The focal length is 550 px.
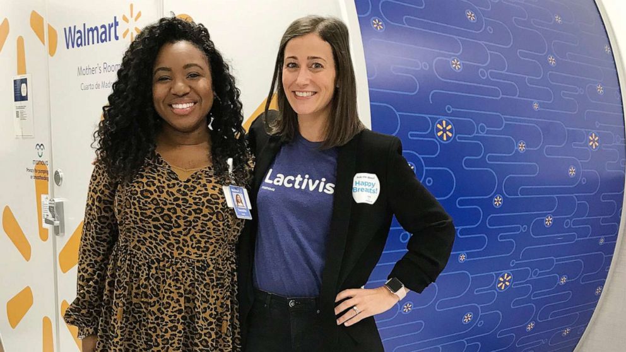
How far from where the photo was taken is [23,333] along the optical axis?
3.37m

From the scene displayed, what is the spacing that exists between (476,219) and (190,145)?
1.12m

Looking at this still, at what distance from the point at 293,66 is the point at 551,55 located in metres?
1.54

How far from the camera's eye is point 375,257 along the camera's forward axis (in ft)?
4.99

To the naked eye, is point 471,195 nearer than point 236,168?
No

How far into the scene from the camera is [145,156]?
154 centimetres

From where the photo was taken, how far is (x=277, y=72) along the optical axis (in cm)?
157

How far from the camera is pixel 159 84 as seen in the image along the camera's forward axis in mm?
1524

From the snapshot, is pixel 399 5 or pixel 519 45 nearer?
pixel 399 5

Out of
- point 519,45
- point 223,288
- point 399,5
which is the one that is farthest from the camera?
point 519,45

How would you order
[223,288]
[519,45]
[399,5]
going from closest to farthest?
[223,288]
[399,5]
[519,45]

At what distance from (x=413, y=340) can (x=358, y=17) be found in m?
1.14

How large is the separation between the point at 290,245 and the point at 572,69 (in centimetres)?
185

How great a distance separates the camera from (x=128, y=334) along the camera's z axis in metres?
1.55

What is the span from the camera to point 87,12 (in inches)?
104

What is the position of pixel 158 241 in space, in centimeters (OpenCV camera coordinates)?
(-42, 18, 150)

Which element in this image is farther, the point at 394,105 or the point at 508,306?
the point at 508,306

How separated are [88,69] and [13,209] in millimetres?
1235

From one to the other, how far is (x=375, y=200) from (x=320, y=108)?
289 millimetres

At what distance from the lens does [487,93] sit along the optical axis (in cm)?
212

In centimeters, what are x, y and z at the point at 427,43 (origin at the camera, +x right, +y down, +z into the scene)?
(40, -47, 193)

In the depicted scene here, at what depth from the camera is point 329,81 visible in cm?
144

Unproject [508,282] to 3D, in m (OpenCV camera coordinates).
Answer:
(0.81, 0.45, 2.29)
